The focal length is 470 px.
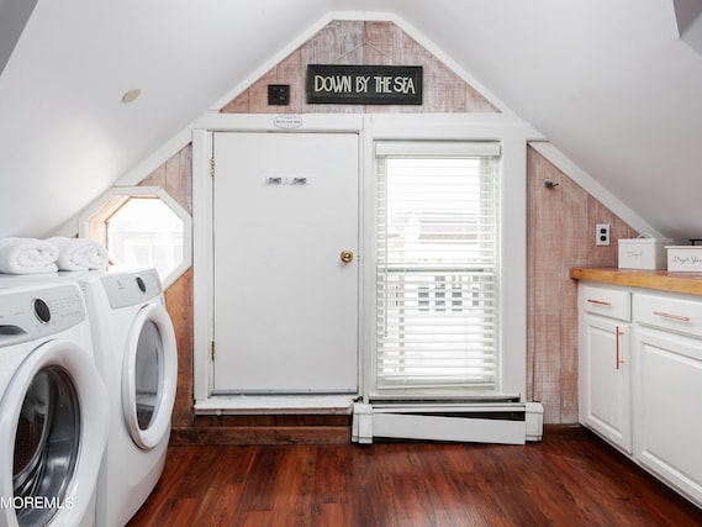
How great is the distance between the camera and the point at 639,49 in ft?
5.06

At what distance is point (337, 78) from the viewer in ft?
7.84

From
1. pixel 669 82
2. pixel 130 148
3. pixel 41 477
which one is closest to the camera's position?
pixel 41 477

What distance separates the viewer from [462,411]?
7.78 ft

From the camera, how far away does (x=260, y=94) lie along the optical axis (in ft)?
7.84

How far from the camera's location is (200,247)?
2.35 meters

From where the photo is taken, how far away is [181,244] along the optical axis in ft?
8.08

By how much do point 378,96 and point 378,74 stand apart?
0.12 m

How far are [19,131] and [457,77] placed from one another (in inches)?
76.9

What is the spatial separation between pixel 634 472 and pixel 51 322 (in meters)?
2.33

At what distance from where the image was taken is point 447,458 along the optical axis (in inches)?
86.3

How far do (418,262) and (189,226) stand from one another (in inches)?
46.8

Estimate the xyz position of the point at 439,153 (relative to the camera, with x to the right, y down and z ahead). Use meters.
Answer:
(0.45, -0.56, 2.39)

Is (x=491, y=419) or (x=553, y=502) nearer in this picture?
(x=553, y=502)

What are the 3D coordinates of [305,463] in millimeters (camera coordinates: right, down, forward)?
(-210, 920, 2144)

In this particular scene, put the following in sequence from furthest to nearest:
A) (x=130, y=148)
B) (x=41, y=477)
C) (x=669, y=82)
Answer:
(x=130, y=148) → (x=669, y=82) → (x=41, y=477)

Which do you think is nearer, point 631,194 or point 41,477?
point 41,477

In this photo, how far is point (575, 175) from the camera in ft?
7.99

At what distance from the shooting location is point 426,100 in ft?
7.96

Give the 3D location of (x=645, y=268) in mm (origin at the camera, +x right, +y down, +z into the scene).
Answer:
(1385, 23, 2208)

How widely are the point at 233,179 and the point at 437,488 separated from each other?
5.61 ft

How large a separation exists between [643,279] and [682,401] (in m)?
0.48
